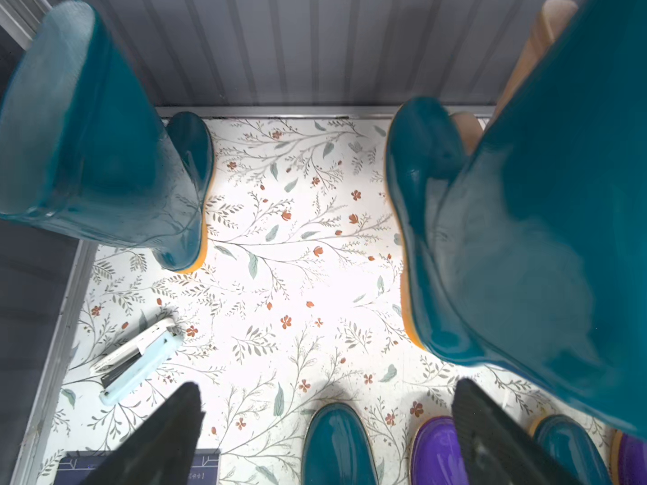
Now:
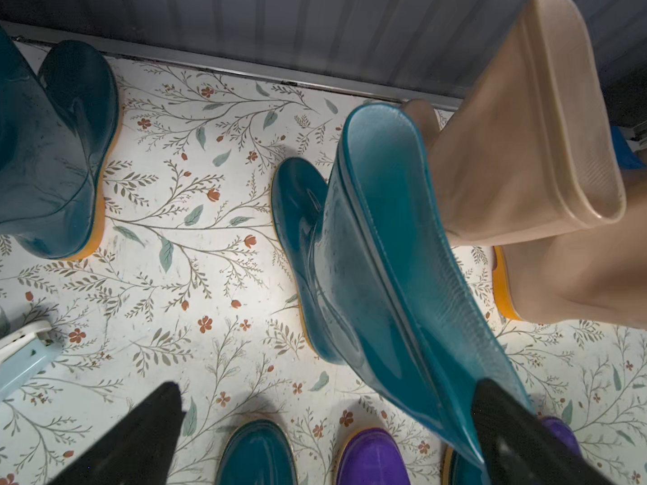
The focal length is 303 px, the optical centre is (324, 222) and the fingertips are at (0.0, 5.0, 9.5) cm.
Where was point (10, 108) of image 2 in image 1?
[159, 158]
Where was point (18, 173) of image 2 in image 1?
[162, 204]
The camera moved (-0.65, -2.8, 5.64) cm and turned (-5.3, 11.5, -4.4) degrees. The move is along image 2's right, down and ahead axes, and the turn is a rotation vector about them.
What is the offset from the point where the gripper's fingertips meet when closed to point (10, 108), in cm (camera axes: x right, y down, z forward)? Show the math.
Same point in image 1: (159, 158)
Lens distortion: small
Without the rotation = (159, 158) rotated by (5.3, -11.5, 4.4) degrees = (70, 99)
Parallax in x = 70 - 10 = 60 px
Pixels from centre = 70 - 324 = -254 px
Depth = (focal length · move right - pixels from centre · move ahead) / parallax = (303 · (-0.65) - (-254) · 5.64) / 60 = (-196.95 - (-1432.56)) / 60 = 1235.61 / 60 = 20.6 cm
Right of the camera ≈ -21.4 cm
Down from the camera ≈ -7.3 cm
Offset = (right, down, depth) - fingertips = (-21.4, -7.3, 20.6) - (0.0, 5.0, 9.5) = (-21.4, -12.3, 11.1) cm
Between the fingers? no
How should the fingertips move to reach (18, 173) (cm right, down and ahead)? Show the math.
Same point in image 1: (162, 204)
Lens distortion: small
Without the rotation = (162, 204) rotated by (5.3, -11.5, 4.4) degrees = (74, 154)
Parallax in x = 74 - 18 = 56 px
Pixels from centre = 74 - 324 = -250 px
Depth = (focal length · move right - pixels from centre · move ahead) / parallax = (303 · (-0.65) - (-250) · 5.64) / 56 = (-196.95 - (-1410)) / 56 = 1213.05 / 56 = 21.7 cm
Right of the camera ≈ -22.0 cm
Down from the camera ≈ -3.3 cm
Offset = (right, down, depth) - fingertips = (-22.0, -3.3, 21.7) - (0.0, 5.0, 9.5) = (-22.0, -8.3, 12.2) cm
Between the fingers? no
